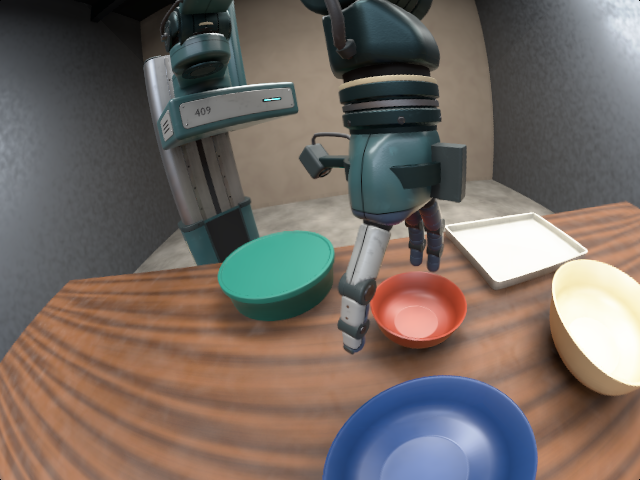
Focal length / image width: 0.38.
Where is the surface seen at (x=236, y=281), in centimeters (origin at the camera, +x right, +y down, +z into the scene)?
(-11.8, 5.9, 32.3)

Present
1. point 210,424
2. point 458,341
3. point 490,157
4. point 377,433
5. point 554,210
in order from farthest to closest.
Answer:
point 490,157
point 554,210
point 458,341
point 210,424
point 377,433

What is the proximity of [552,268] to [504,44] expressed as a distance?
12.629ft

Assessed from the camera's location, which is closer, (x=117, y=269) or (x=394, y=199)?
(x=394, y=199)

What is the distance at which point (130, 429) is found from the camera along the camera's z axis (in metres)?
0.154

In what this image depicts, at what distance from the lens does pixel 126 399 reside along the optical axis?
0.627 feet

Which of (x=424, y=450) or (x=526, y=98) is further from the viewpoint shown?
(x=526, y=98)

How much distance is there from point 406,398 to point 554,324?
176 mm

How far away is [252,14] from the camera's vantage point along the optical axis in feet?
7.102

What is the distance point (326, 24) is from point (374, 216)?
0.359 feet

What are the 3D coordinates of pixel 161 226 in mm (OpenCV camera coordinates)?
(-2359, -201, 3043)

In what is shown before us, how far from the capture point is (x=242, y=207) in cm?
67.4

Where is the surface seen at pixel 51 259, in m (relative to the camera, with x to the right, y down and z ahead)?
(-2.447, 0.178, 1.191)

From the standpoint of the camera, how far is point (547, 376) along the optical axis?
142 millimetres

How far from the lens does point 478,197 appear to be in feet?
8.760

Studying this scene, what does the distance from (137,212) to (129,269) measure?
77.2cm

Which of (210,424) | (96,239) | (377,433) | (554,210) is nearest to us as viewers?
(377,433)

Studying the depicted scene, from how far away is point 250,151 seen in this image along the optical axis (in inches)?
123.58

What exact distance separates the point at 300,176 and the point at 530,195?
3.326m

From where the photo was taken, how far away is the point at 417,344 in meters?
0.206

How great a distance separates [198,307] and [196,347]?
0.091 meters

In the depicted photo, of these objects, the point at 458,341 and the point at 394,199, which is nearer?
the point at 394,199

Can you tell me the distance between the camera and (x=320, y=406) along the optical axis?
0.636 feet
